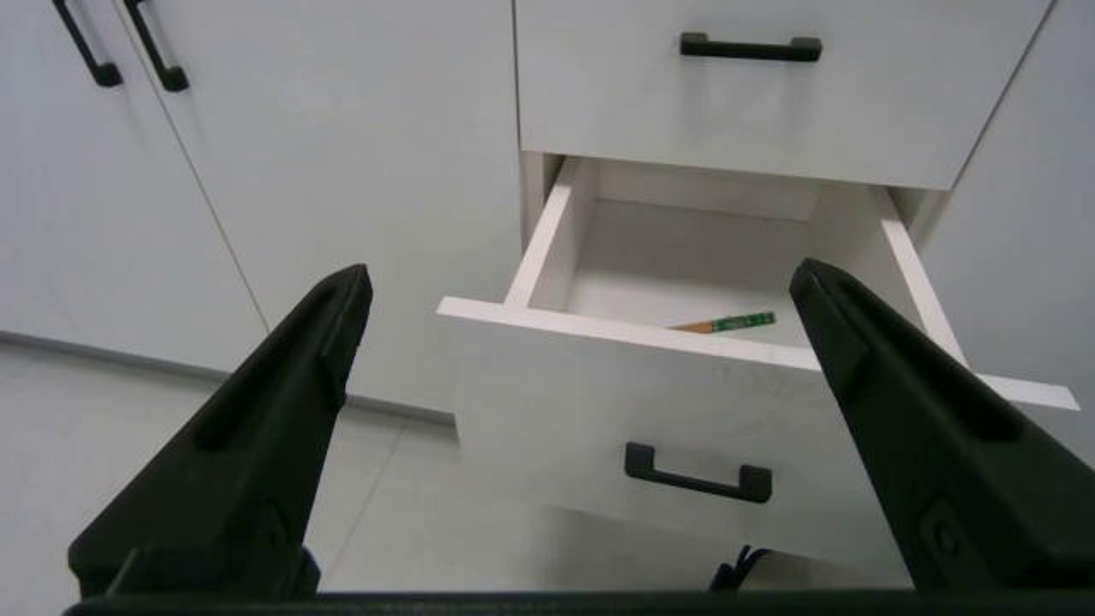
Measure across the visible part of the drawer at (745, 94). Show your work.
Real size ≈ 36.9 cm
Edges: (520, 94), (1000, 94)
Size in pixels = 1000 - 520 = 480 px
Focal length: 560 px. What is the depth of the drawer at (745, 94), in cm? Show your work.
Depth = focal length * real size / size in pixels = 560 * 36.9 / 480 = 43.0 cm
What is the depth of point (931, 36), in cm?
40.2
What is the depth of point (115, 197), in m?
0.682
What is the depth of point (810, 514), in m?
0.414
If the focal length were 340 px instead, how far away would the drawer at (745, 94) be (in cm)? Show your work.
Depth = focal length * real size / size in pixels = 340 * 36.9 / 480 = 26.1 cm
